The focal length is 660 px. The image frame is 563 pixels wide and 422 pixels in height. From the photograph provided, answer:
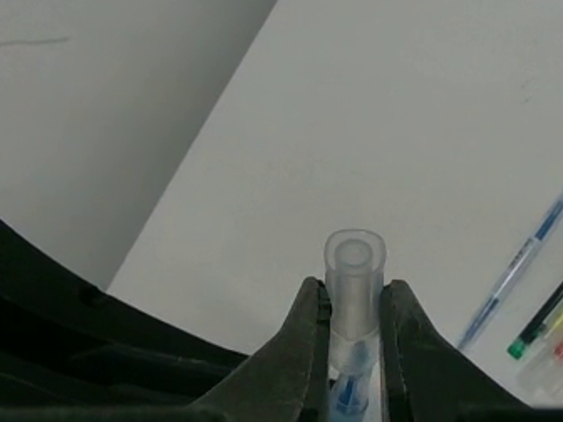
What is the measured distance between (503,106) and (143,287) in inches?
15.35

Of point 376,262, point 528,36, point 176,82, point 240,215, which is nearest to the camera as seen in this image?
point 376,262

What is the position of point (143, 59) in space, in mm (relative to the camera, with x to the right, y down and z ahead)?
(-153, -171, 762)

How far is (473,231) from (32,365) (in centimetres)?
34.8

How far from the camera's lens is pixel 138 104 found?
0.775 meters

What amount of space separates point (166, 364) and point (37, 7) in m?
0.591

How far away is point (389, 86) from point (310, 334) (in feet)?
1.608

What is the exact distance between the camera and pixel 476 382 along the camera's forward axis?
0.281 feet

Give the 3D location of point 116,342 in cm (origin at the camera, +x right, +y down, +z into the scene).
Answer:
(-4.4, 3.5, 18.6)

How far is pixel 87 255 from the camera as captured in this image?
0.792 meters

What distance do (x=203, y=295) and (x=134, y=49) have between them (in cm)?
30.6

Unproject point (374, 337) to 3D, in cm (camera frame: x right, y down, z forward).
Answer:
(2.2, 2.9, 15.2)

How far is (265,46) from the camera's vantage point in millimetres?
718

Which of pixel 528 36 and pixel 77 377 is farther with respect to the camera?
pixel 528 36

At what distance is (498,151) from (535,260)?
0.307 ft

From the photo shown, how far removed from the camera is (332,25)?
0.659 m

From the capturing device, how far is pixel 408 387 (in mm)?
85

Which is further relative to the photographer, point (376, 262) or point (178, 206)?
point (178, 206)

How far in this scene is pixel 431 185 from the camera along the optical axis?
19.65 inches

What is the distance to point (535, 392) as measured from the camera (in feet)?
1.260

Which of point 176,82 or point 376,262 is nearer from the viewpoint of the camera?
point 376,262

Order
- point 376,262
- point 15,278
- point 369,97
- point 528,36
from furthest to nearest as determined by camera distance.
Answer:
point 369,97, point 528,36, point 15,278, point 376,262

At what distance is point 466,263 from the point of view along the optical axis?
45.1cm
